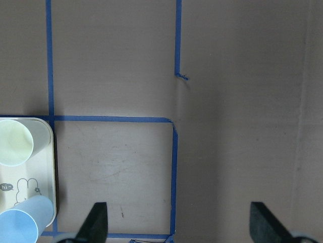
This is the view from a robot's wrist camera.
> teleop check: sideways distance from claw to the pale green cup located at [12, 141]?
30.6 cm left
> what depth is the pale green cup located at [12, 141] at
Roughly 45.4 cm
